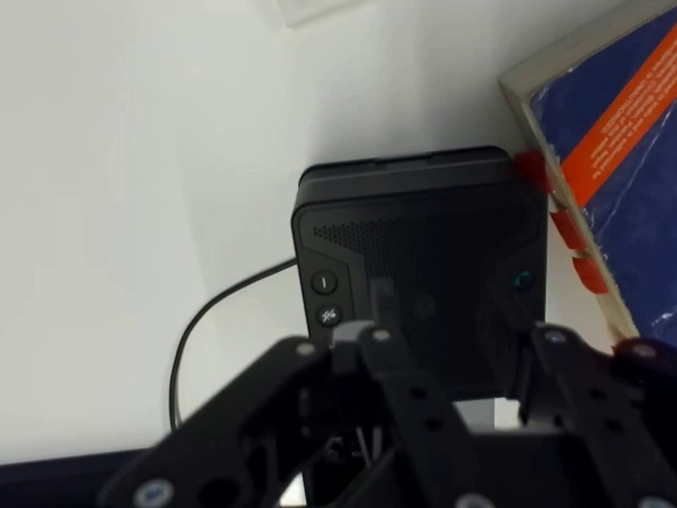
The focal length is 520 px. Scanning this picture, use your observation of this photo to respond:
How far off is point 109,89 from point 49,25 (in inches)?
1.66

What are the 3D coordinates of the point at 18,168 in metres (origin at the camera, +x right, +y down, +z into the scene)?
(-0.188, -0.050, 0.306)

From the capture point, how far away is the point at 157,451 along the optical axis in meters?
0.088

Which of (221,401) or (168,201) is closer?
(221,401)

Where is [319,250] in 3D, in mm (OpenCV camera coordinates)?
(-9, -2, 245)

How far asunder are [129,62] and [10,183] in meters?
0.106

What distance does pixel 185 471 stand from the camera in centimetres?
8.4

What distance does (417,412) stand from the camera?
0.092 m

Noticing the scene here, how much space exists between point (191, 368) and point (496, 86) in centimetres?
26.2

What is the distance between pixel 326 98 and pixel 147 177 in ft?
0.376

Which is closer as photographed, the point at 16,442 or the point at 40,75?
the point at 40,75

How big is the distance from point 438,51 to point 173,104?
0.149 metres

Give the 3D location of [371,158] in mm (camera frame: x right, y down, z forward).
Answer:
(19, -55, 299)

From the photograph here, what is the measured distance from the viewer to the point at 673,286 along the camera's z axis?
0.276 metres

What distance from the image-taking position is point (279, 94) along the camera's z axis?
11.32 inches

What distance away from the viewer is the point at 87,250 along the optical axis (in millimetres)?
323

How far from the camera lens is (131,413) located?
367 mm

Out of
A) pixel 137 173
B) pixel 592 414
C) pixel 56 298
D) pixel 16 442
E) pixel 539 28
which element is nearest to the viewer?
pixel 592 414

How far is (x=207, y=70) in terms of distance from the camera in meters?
0.284

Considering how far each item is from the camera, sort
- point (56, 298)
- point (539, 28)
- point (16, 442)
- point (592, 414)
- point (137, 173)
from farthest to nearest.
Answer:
point (16, 442) > point (56, 298) > point (137, 173) > point (539, 28) > point (592, 414)

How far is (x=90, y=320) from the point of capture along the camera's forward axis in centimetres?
34.1

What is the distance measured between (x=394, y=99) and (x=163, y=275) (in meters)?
0.178

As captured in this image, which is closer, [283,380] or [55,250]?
[283,380]
